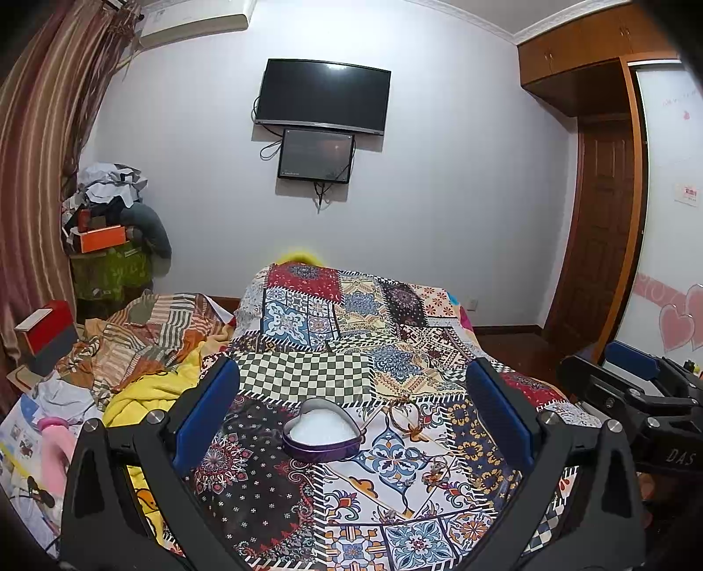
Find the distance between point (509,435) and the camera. ~0.07 m.
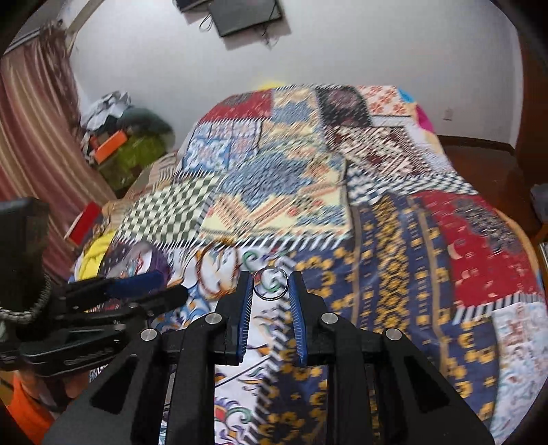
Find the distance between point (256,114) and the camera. ~0.58 m.
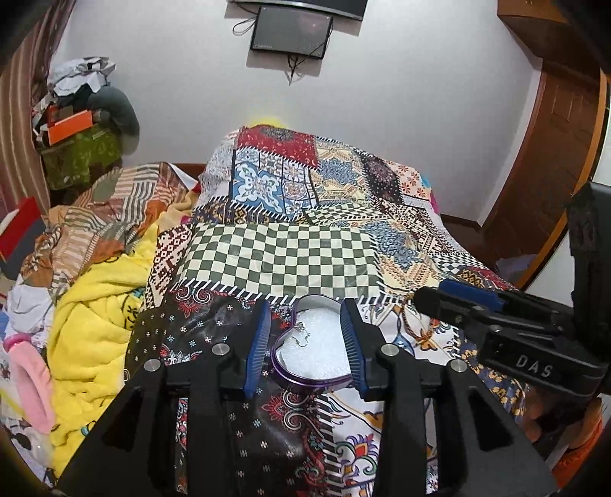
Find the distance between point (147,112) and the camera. ~1.03 m.
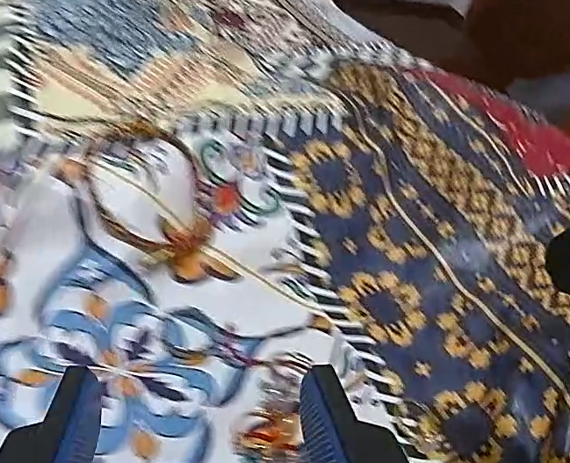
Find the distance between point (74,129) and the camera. ~0.22 m.
